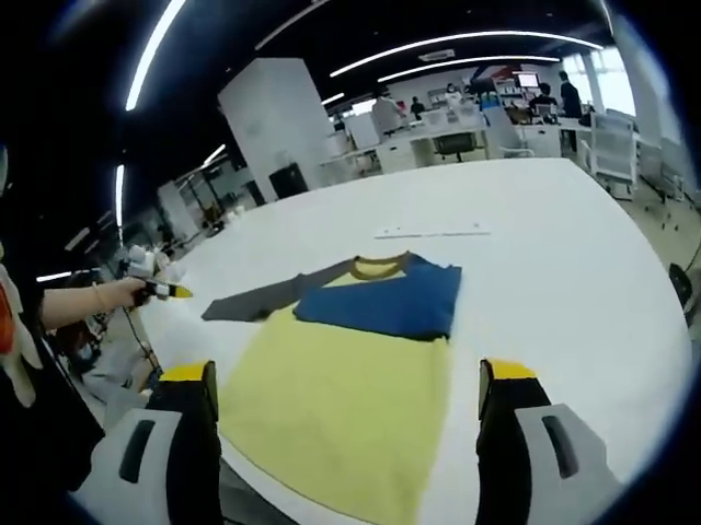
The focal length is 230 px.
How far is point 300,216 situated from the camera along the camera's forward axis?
3.293 feet

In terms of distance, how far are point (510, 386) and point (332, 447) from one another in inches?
9.14

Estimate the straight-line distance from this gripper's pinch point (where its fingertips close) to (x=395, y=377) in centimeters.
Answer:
17.2

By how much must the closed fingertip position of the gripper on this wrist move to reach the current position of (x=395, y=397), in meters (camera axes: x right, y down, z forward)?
(0.048, 0.108, 0.114)

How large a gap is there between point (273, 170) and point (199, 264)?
91.02 inches

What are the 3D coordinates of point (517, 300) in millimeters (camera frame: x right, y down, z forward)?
(253, 56, 273)

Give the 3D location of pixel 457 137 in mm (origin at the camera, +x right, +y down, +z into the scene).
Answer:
(1483, -1686, 2536)

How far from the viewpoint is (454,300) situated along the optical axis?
31.9cm

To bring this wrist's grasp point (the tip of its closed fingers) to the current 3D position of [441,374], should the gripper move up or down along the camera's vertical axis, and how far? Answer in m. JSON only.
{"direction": "down", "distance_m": 0.080}

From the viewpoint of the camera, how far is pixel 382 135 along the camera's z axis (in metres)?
2.398

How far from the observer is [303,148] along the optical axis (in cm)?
284.1

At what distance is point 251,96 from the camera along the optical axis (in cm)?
238.1

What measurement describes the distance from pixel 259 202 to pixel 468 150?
11.105ft

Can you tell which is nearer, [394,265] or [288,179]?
[394,265]

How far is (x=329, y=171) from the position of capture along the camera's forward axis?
3.137 meters

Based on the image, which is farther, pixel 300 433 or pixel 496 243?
pixel 496 243

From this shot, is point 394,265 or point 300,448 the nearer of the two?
point 300,448

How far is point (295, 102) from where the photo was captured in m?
2.645

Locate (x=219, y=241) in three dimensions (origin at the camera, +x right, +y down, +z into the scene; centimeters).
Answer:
(-80.8, -13.6, 131.6)

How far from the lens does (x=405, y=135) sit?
233.3cm

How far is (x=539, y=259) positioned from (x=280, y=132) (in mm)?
3076

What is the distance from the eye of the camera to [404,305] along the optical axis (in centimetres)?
35.5

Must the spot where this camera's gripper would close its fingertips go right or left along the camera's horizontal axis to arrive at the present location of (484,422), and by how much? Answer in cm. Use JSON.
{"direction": "right", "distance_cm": 4.8}

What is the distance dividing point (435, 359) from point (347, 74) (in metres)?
6.115

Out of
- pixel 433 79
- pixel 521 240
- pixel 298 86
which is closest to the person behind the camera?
pixel 521 240

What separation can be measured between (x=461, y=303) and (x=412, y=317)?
80 millimetres

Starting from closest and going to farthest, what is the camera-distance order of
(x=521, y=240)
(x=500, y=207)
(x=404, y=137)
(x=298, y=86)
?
(x=521, y=240), (x=500, y=207), (x=404, y=137), (x=298, y=86)
